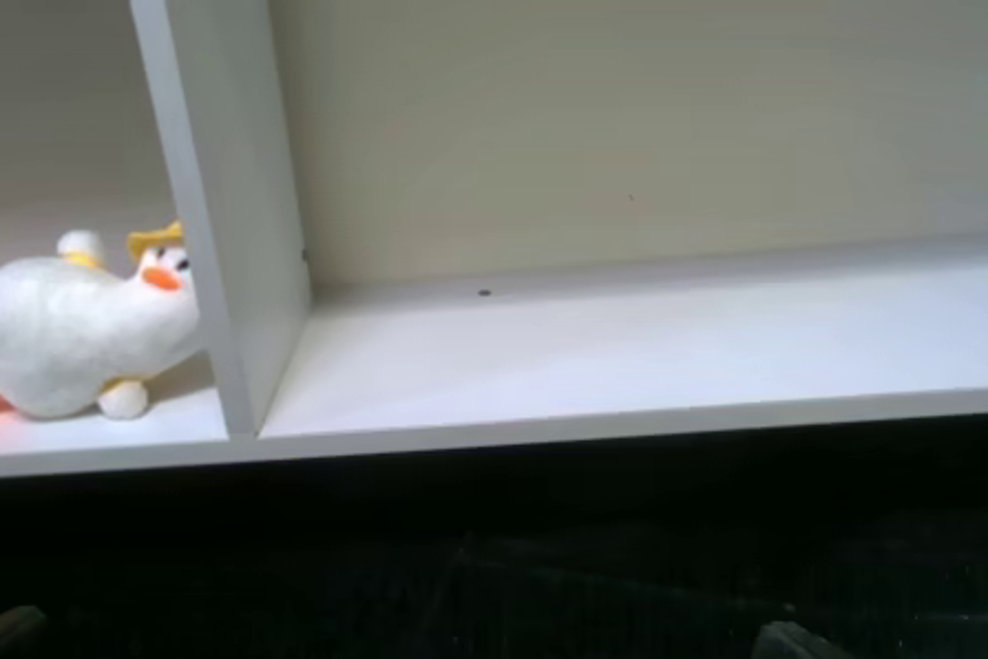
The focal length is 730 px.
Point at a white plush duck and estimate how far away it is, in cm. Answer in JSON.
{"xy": [85, 330], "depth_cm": 32.9}
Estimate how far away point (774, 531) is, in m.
0.363
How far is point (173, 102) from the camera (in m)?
0.273
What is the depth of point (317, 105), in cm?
43.6
